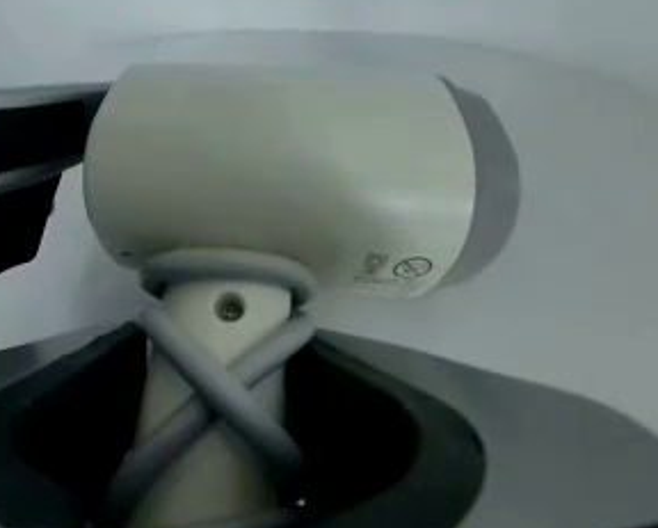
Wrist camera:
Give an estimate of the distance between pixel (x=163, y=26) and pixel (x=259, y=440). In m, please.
About 0.414 m.

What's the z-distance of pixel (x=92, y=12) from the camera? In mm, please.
Pixel (x=92, y=12) sits about 312 mm away.

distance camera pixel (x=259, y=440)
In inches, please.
Its depth is about 3.1 in.

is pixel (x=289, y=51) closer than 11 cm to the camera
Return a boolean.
False

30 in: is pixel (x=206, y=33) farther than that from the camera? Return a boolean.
False

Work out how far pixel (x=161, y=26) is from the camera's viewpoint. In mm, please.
It's about 299 mm away.

